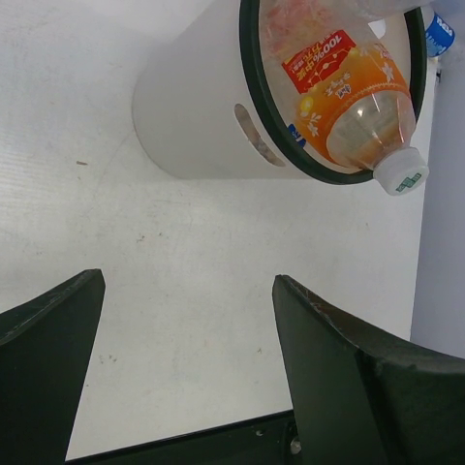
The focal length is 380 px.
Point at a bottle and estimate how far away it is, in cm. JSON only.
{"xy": [342, 89], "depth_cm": 24.6}
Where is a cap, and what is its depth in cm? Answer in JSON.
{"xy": [402, 171], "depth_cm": 24.0}
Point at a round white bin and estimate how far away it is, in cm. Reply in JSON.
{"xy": [208, 123], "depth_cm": 30.9}
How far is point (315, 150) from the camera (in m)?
0.28
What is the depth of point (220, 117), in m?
0.29
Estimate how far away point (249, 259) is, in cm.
56.0
